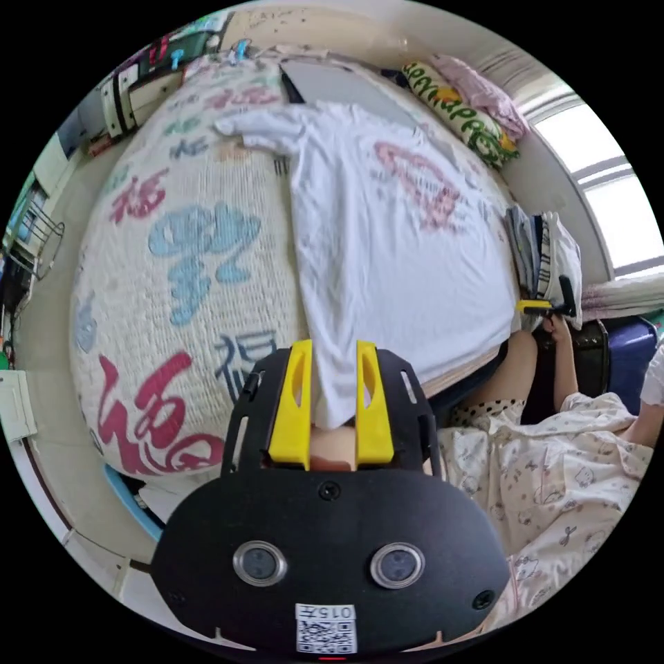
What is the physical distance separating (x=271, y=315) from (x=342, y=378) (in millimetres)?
137

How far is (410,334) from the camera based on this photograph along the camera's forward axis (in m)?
0.333

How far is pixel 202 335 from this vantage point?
0.229 metres

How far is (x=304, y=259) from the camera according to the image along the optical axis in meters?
0.285

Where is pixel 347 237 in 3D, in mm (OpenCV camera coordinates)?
(20, -169, 304)

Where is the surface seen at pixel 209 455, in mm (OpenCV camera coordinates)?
(-188, 176, 223)

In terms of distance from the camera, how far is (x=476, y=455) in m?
0.420

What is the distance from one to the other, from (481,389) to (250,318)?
2.487ft

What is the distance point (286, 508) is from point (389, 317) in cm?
31.0

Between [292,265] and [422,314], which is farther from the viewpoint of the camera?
[422,314]

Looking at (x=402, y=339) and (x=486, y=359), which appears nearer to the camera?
(x=402, y=339)

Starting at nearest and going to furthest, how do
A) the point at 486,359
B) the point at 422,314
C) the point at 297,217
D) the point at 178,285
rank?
the point at 178,285, the point at 297,217, the point at 422,314, the point at 486,359

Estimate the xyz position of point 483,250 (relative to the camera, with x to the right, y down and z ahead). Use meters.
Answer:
(0.464, -0.272, 0.467)

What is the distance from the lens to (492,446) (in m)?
0.421

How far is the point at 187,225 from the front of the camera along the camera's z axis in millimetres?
230

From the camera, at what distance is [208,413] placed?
0.714 ft

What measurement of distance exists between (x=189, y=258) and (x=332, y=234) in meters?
0.233

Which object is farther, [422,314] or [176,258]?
[422,314]

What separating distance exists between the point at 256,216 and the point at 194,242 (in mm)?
110

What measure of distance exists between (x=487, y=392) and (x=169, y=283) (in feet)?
2.961

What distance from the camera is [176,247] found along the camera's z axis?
223mm

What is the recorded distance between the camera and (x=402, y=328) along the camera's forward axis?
1.077 ft

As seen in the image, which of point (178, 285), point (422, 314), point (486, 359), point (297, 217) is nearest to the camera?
point (178, 285)
